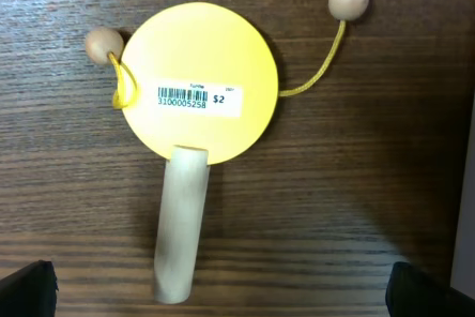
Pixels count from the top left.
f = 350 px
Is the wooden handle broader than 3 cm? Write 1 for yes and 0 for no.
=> 0
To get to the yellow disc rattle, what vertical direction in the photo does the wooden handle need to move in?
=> Up
